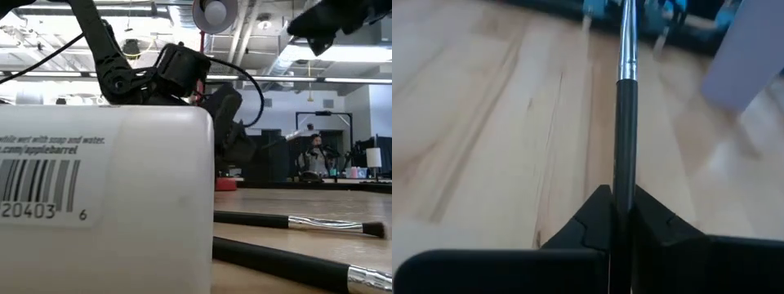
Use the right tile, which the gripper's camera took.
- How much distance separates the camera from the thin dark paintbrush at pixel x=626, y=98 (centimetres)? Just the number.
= 9.2
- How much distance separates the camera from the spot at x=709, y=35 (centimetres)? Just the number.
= 38.7
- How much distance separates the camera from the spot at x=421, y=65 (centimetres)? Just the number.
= 22.6
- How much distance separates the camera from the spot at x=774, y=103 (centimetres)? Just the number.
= 34.2
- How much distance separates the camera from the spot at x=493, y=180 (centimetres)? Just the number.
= 16.3
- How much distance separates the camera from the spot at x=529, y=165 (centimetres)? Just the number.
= 17.8
